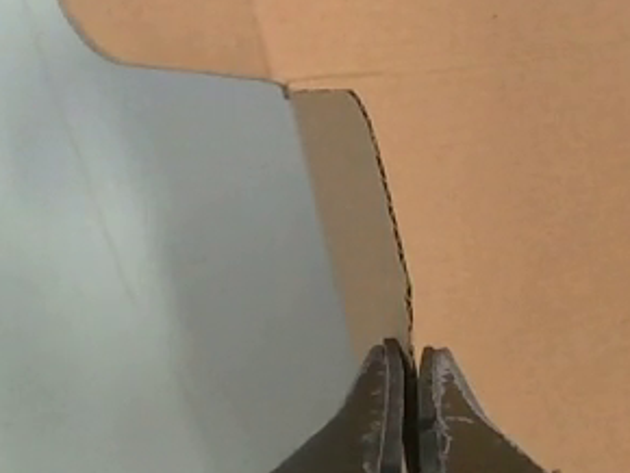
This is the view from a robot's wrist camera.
Estimate the real-world distance between point (40,326) and point (572,172).
=> 6.6 inches
Estimate the real-world distance between point (574,92) and point (257,90).
=> 5.4 inches
Estimate the real-world distance between point (77,170) and point (528,309).
=> 6.5 inches
What distance is point (40,326) from the camera at?
=> 10.8 inches
Please tell me the depth of point (257,90) as seen from the camera.
=> 12.9 inches
How much distance separates the camera from point (159,194)?
=> 11.8 inches
is the camera less than 20 inches away from point (528,309)
Write 1 for yes and 0 for no.
=> 1
